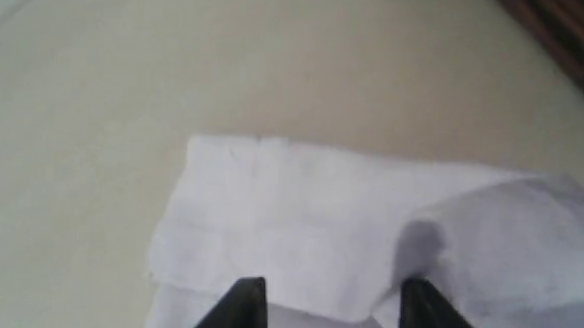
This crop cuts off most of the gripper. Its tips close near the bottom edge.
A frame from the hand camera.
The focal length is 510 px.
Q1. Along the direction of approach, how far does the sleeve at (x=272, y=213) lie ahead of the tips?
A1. 7cm

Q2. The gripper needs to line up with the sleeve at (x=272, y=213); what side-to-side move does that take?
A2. left by 2cm

